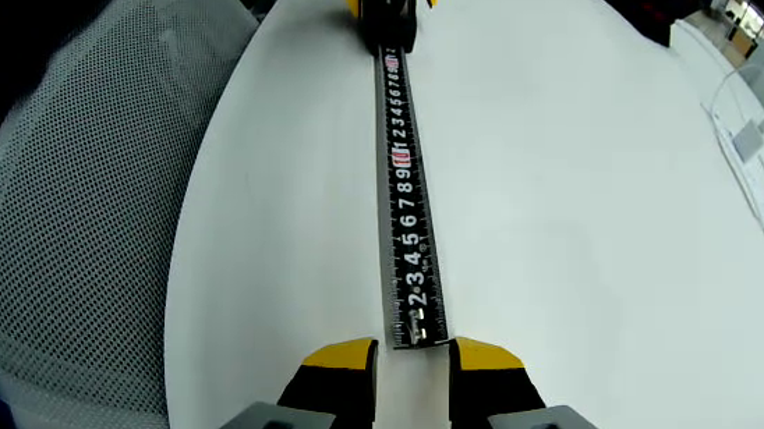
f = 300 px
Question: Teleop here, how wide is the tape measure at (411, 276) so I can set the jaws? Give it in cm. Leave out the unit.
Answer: 2.7

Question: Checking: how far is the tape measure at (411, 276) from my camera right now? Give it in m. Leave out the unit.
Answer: 0.141

